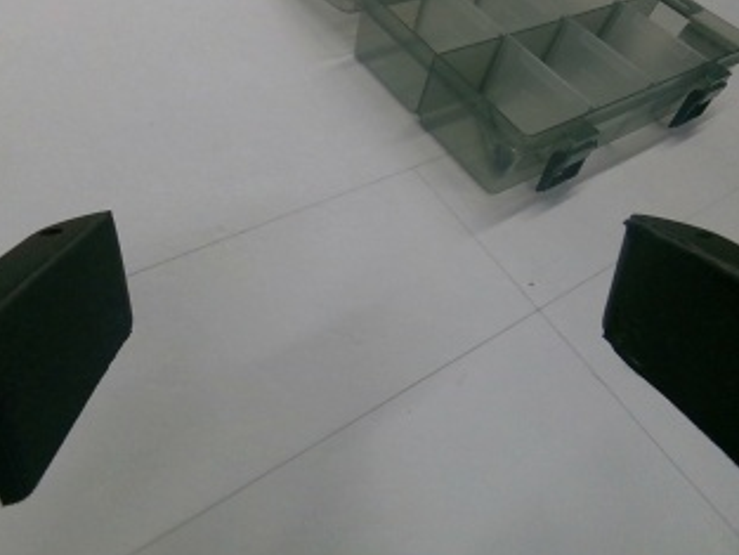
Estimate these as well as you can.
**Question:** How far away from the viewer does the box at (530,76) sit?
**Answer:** 0.27m, roughly.

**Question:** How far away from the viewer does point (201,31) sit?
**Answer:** 0.29m, roughly.

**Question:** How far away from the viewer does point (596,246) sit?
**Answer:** 0.26m, roughly.

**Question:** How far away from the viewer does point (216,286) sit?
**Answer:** 0.20m, roughly.

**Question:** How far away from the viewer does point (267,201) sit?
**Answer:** 0.23m, roughly.

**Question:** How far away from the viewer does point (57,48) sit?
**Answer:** 0.26m, roughly.

